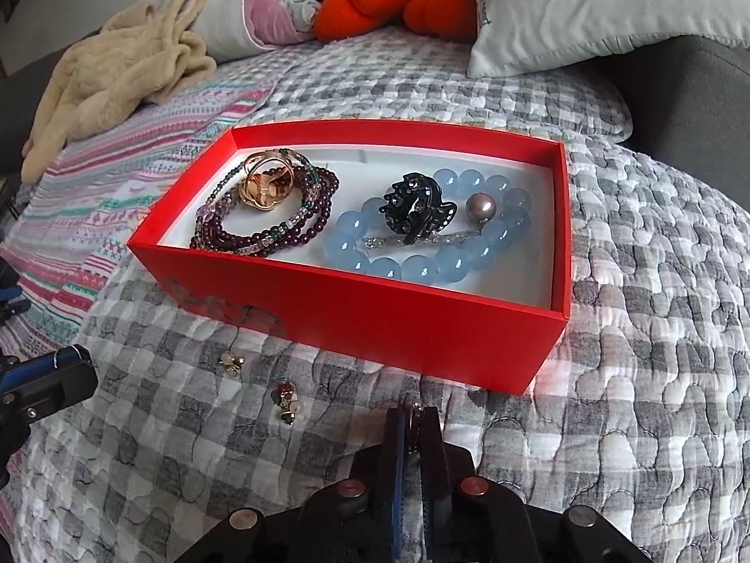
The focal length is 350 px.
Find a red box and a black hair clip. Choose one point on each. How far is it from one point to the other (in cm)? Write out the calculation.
Red box: at (488, 342), depth ≈ 10.3 cm
Black hair clip: at (416, 212), depth ≈ 11.3 cm
Gap across the image ≈ 4.9 cm
Depth gap = 11.3 - 10.3 = 1.0 cm
Total distance = √(gap across the image² + depth gap²) = √(4.9² + 1.0²) = 5.0 cm
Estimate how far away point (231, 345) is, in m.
0.152
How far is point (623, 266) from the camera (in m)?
0.163
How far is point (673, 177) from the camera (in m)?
0.203
